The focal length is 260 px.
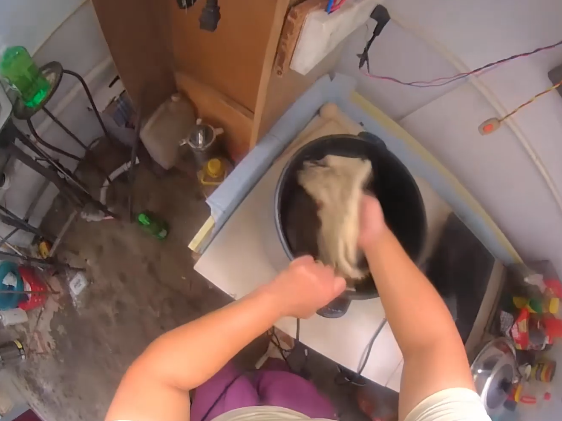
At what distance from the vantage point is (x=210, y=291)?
1.13 metres

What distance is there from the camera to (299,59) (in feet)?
0.94

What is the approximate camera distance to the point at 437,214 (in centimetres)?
64.2

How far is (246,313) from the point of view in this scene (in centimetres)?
33.1

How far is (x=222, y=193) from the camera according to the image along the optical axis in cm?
52.4

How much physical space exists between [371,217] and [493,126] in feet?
1.24

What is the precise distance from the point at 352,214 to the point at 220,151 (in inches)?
28.71

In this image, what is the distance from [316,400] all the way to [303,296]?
35.3cm

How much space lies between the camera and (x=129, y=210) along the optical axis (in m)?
1.10

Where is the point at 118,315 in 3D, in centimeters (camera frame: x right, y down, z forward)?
(-77.9, 47.4, 99.6)

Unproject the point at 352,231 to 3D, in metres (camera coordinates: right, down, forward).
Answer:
(0.106, 0.030, 0.381)

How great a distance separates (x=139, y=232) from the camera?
1129 mm

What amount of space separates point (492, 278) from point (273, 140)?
849mm

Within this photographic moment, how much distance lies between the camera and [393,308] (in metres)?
0.33

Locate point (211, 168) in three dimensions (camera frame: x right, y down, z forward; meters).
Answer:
(-0.241, -0.148, 0.886)

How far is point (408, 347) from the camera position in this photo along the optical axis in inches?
11.05

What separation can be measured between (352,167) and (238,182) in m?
0.24
